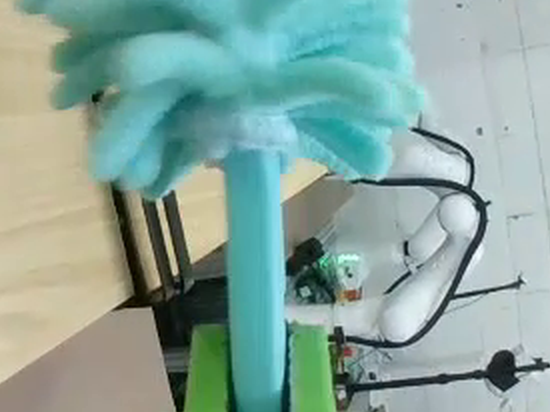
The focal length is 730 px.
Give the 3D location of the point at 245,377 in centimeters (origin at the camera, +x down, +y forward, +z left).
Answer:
(3.3, 13.6, 0.6)

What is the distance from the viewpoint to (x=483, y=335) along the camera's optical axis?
3.729 m

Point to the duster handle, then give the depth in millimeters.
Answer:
(251,273), 137 millimeters

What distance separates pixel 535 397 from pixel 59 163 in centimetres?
386.6

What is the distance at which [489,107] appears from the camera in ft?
11.544

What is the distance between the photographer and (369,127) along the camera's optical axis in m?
0.146

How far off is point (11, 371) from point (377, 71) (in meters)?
0.156

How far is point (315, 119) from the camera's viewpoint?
0.143 metres

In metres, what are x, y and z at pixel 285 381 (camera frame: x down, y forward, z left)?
(0.034, 0.140, -0.002)

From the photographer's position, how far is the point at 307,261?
2.198 metres

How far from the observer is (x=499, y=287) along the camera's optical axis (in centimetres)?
363.1

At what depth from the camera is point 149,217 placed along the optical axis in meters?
0.313

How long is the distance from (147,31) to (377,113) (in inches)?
1.85

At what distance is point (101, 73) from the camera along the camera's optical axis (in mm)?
134

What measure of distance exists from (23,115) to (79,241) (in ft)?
0.178
